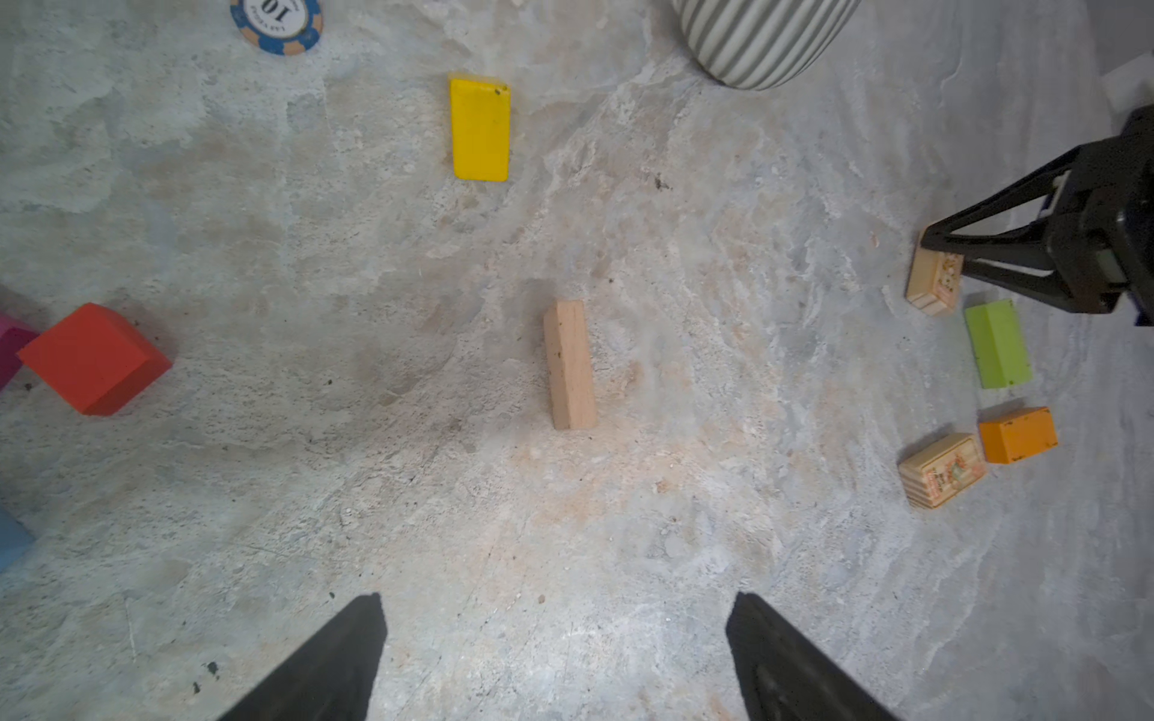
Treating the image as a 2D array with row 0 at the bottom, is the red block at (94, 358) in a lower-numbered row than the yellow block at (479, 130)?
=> yes
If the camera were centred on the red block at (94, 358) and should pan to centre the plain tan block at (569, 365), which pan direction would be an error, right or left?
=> left
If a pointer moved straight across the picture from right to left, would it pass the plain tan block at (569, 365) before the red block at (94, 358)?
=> yes
